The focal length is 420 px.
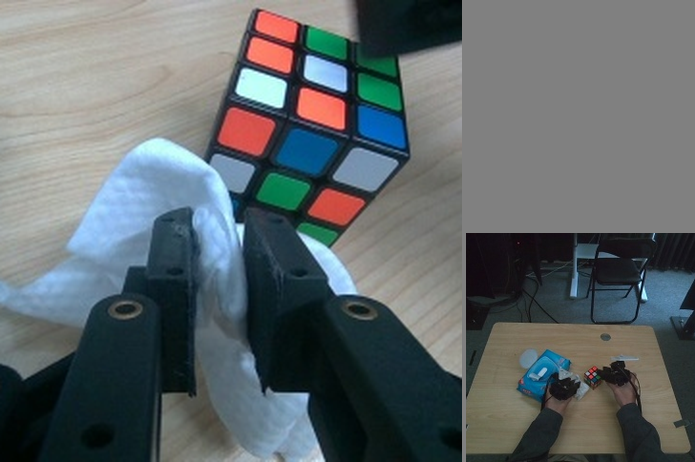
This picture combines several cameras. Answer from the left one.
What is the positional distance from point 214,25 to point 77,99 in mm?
105

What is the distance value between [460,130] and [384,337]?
225 millimetres

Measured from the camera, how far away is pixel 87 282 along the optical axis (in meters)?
0.11

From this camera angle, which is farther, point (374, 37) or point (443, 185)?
point (443, 185)

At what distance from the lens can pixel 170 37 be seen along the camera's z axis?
224mm

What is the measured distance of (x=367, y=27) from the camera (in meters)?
0.13

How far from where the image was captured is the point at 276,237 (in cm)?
8.7

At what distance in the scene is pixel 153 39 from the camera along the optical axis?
0.719 ft

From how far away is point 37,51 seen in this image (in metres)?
0.19

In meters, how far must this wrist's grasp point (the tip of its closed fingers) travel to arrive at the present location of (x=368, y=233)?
0.09

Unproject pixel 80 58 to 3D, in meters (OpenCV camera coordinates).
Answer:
(-0.073, -0.084, 0.195)

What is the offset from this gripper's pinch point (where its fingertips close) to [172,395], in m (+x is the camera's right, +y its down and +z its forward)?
(-0.013, 0.042, 0.010)

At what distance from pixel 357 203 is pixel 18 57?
0.16m

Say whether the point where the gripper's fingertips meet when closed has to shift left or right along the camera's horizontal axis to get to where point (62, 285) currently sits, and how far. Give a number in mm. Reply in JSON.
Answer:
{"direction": "left", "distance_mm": 40}

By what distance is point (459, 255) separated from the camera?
19.3 centimetres

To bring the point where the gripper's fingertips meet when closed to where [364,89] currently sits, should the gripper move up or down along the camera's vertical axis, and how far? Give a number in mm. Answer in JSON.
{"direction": "up", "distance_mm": 52}

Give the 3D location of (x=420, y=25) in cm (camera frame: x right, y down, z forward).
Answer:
(5.2, -5.7, 12.3)

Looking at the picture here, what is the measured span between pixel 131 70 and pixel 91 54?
0.02m

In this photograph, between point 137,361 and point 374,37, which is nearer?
point 137,361

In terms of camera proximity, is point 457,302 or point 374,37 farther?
point 457,302

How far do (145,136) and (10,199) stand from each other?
6.3cm

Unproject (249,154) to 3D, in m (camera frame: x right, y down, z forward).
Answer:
(0.005, -0.022, 0.120)

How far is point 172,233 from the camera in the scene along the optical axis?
3.26 inches

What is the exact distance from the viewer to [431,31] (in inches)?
4.86

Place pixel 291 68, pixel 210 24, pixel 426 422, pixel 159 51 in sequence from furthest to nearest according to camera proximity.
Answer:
pixel 210 24
pixel 159 51
pixel 291 68
pixel 426 422

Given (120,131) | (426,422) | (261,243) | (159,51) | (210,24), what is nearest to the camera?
(426,422)

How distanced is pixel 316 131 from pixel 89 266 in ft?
0.24
